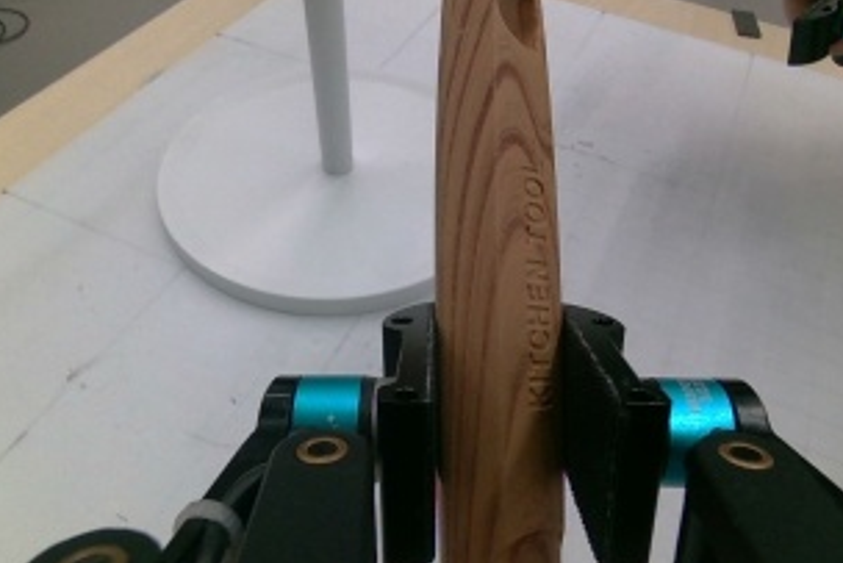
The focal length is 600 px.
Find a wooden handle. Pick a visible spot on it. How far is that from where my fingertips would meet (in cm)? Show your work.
Where the fingertips would meet: at (493, 361), depth: about 11.2 cm
Wooden handle: at (497, 189), depth: about 9.3 cm
Ahead = object depth - fingertip depth = 9.3 - 11.2 = -1.9 cm
Right of the fingertips: about -0.1 cm
Down from the fingertips: about -2.8 cm
Distance = sqrt(ahead^2 + right^2 + down^2) = sqrt((-1.9)^2 + (-0.1)^2 + (-2.8)^2) = 3.4 cm
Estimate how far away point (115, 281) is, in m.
0.316
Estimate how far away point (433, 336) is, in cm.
9.9
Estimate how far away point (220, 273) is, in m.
0.309
